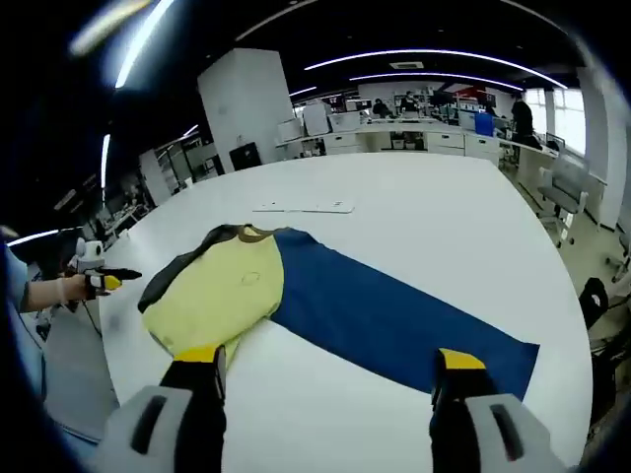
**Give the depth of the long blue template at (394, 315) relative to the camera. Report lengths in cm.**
About 21.2 cm

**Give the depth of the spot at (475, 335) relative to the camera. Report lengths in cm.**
About 16.3 cm

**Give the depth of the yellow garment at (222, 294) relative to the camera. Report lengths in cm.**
About 28.7 cm

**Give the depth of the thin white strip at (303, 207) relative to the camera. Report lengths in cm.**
About 49.3 cm

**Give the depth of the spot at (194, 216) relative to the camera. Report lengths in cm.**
About 68.3 cm

